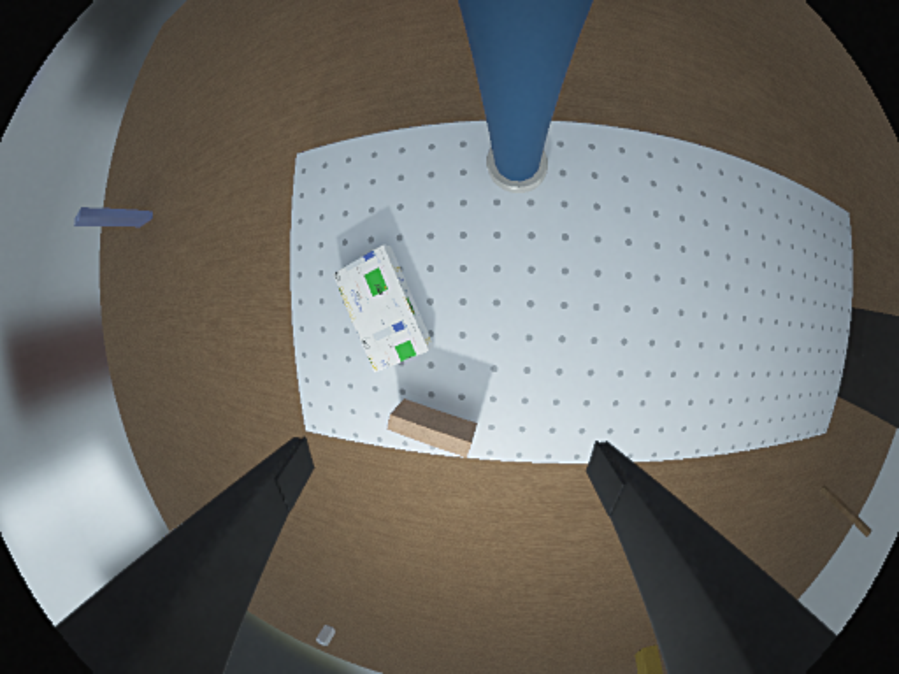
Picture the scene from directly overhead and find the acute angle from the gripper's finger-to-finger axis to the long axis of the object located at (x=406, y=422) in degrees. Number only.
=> 14
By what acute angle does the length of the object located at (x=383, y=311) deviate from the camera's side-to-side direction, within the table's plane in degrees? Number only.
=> 66
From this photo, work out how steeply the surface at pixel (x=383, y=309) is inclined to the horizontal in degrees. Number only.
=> 0
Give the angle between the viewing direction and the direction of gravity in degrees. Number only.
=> 16
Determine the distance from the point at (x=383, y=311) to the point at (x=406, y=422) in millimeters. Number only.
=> 167
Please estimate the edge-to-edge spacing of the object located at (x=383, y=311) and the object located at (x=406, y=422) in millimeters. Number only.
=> 62
